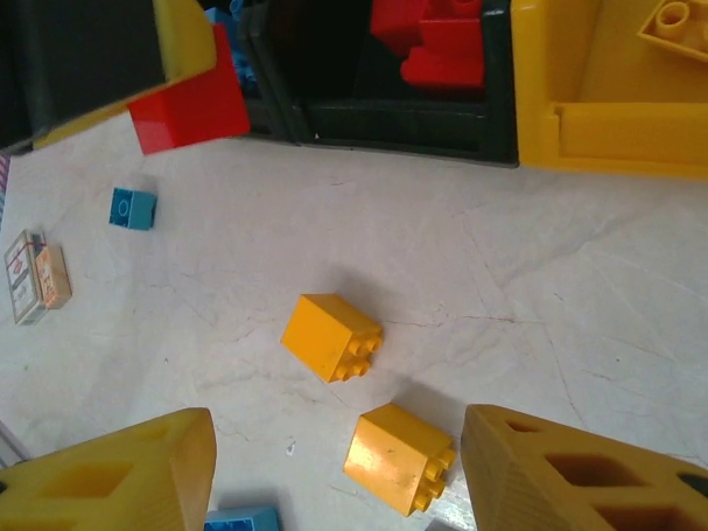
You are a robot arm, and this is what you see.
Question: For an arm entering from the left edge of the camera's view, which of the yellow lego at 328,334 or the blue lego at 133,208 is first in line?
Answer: The blue lego

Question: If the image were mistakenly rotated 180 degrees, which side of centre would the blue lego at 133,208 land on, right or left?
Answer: Right

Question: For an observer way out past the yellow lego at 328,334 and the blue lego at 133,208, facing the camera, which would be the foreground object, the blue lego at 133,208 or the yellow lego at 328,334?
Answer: The blue lego

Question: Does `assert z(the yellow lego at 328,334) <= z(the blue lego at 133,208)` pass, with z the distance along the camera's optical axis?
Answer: Yes

